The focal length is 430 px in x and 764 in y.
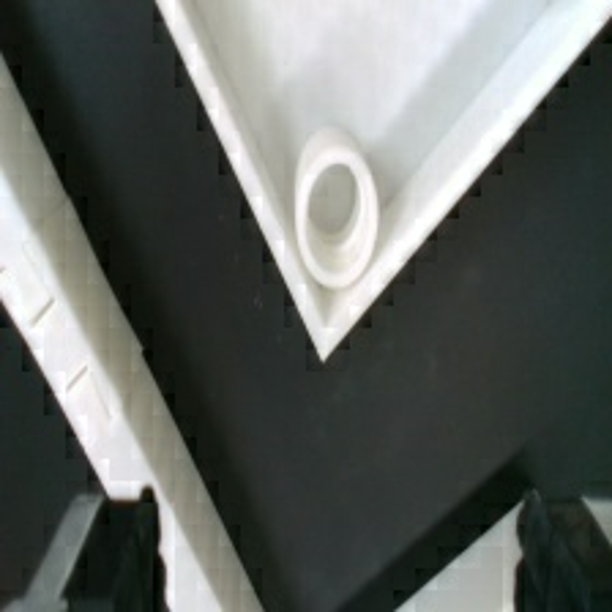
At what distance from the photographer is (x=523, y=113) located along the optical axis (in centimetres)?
16.2

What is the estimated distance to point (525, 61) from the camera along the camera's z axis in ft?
0.562

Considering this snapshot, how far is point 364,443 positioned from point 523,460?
87mm

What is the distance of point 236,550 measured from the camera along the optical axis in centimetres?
23.4

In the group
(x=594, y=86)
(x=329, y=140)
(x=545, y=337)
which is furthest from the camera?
(x=545, y=337)

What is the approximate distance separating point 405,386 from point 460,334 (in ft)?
0.099

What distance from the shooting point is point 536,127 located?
19.6 cm

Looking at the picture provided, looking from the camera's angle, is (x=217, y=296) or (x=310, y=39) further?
(x=217, y=296)

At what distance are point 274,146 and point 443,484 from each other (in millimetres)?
135

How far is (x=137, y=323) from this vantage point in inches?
8.01

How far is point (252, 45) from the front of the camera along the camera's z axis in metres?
0.177

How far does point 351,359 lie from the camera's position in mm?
212

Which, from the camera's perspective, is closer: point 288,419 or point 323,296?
point 323,296

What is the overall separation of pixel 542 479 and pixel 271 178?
6.82 inches

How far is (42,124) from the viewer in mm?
182

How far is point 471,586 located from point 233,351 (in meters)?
0.150

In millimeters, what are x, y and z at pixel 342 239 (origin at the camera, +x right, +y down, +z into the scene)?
(14, -15, 187)

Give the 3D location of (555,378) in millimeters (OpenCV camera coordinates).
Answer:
(127, 22, 224)

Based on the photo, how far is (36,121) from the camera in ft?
0.596

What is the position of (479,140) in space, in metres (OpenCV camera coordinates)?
(0.065, -0.035, 0.166)

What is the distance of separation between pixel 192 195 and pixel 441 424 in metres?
0.139

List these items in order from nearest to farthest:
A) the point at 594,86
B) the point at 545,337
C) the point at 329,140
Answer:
1. the point at 329,140
2. the point at 594,86
3. the point at 545,337

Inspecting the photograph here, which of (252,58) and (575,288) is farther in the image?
(575,288)
